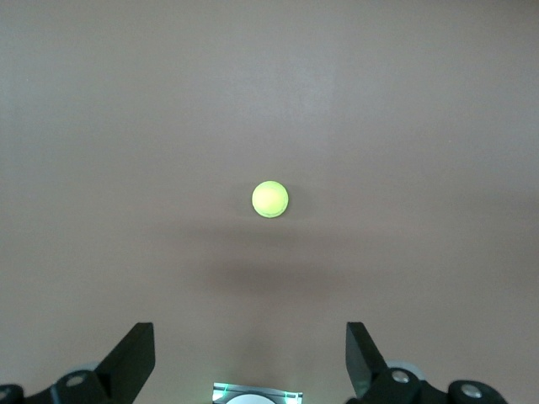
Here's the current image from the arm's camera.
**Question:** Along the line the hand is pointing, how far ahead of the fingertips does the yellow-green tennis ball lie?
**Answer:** 0.417m

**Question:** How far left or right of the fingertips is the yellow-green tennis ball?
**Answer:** right 0.007m

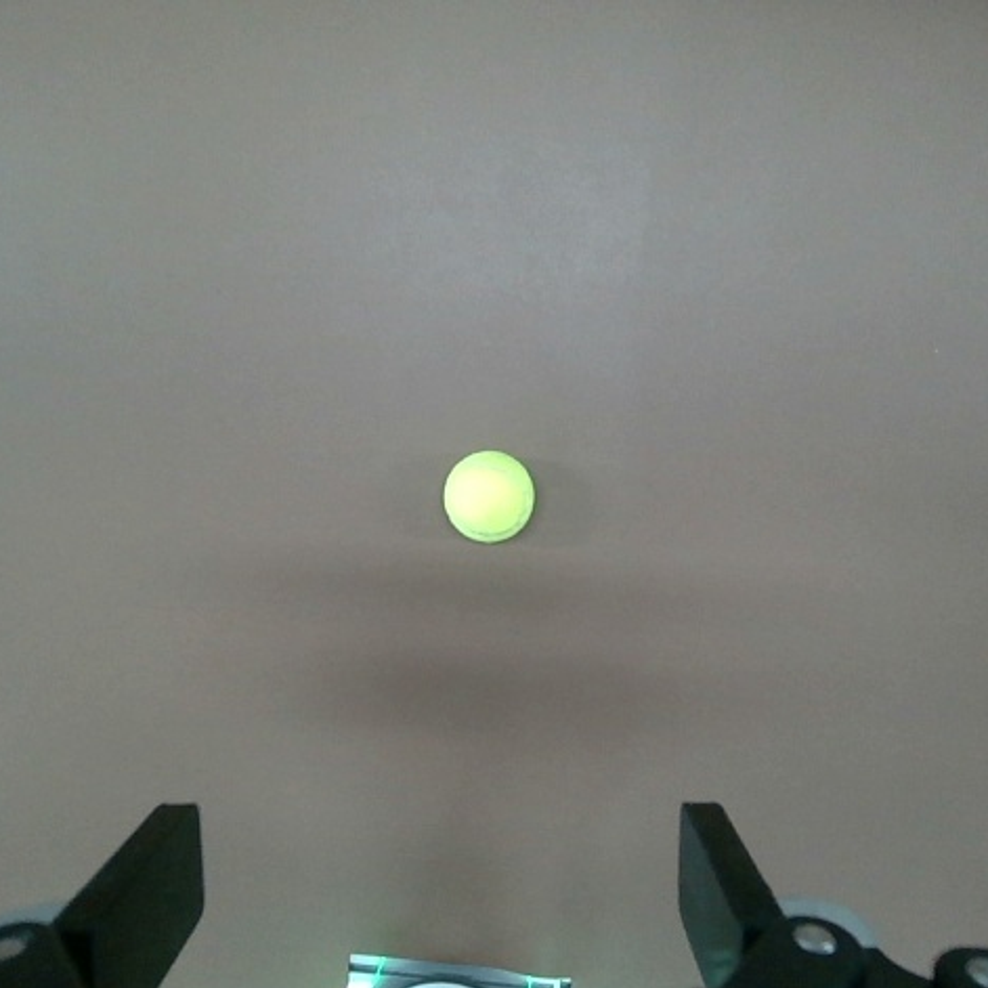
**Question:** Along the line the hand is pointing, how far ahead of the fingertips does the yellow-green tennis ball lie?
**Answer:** 0.418m

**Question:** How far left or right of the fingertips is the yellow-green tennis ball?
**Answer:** right 0.007m

